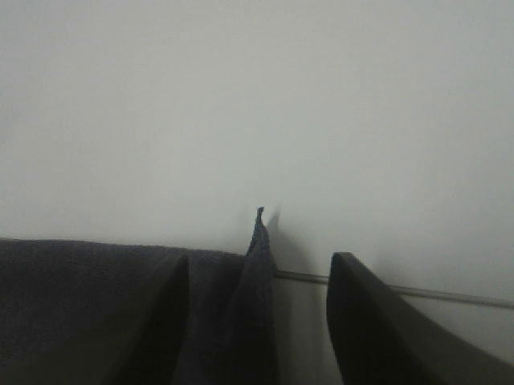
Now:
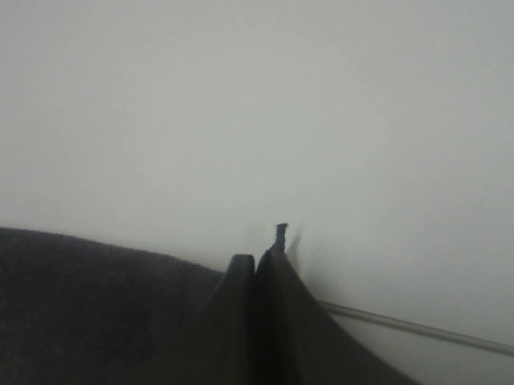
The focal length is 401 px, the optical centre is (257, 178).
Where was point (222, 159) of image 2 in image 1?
[210, 160]
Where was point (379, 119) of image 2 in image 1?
[346, 108]
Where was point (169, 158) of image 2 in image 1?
[164, 164]
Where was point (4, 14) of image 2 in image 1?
[7, 41]
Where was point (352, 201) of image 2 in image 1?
[323, 187]
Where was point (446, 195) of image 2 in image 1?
[405, 173]
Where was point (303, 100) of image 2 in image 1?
[278, 96]
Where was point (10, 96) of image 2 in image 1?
[24, 121]
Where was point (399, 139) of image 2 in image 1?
[364, 124]
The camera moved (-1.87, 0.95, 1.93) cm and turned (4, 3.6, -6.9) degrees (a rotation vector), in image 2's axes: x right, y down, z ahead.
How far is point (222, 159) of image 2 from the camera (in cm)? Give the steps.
In image 1: (210, 160)
Lens distortion: small
With the camera's turn undone = (210, 160) rotated by (-4, -3.6, 6.9) degrees = (185, 181)
Shift in x = 185 - 222 = -37 px
Pixels from centre = 185 - 257 = -72 px
Depth = (focal length * move right - pixels from centre * move ahead) / shift = (401 * (-1.87) - (-72) * 1.93) / (-37) = (-749.87 - (-138.96)) / (-37) = -610.91 / (-37) = 16.5 cm
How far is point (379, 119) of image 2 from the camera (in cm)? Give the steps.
In image 1: (346, 108)
Lens distortion: small
With the camera's turn undone = (346, 108) rotated by (-4, -3.6, 6.9) degrees = (325, 147)
Shift in x = 325 - 379 = -54 px
Pixels from centre = 325 - 257 = 68 px
Depth = (focal length * move right - pixels from centre * move ahead) / shift = (401 * (-1.87) - 68 * 1.93) / (-54) = (-749.87 - 131.24) / (-54) = -881.11 / (-54) = 16.3 cm
